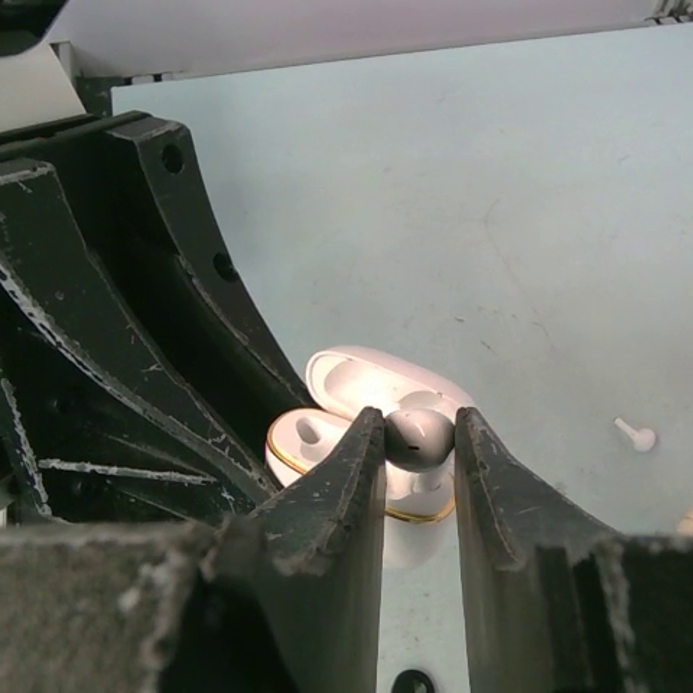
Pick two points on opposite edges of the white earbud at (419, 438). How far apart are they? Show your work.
Actual size: about 1.5 cm
Edge pixels: (419, 409), (419, 472)
Size in the image = 472 - 409 = 63 px
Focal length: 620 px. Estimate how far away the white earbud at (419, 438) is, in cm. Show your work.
Depth = focal length * actual size / size in the image = 620 * 1.5 / 63 = 14.8 cm
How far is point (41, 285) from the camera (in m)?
0.135
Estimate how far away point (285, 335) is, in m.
0.477
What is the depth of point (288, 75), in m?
0.643
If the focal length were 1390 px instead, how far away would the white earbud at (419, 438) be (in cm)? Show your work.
Depth = focal length * actual size / size in the image = 1390 * 1.5 / 63 = 33.1 cm
